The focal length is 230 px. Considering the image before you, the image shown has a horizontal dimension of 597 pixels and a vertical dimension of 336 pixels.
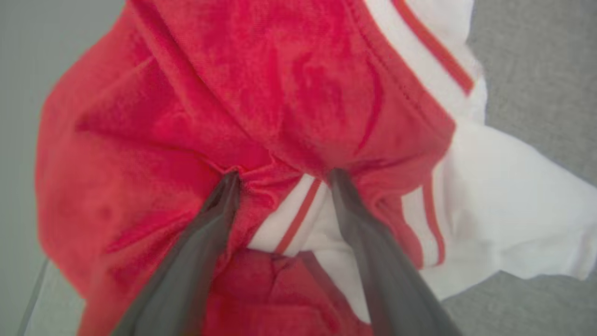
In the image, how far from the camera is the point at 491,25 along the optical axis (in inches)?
4.79

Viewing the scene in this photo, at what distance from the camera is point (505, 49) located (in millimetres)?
119

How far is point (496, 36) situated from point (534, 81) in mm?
32

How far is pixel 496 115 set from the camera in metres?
0.114

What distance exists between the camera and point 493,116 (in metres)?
0.114

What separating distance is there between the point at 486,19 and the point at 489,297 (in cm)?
14.8

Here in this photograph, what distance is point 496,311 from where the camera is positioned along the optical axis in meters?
0.104

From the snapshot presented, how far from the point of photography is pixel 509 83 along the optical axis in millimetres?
116

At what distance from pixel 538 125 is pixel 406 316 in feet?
0.417

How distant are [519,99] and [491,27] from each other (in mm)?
44

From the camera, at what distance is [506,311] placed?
0.338ft

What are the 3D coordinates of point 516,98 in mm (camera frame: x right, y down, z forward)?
(115, -33, 114)

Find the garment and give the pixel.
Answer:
(260,108)

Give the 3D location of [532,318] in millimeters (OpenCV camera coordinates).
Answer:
(114, 76, 101)

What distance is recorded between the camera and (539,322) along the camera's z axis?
0.329 ft
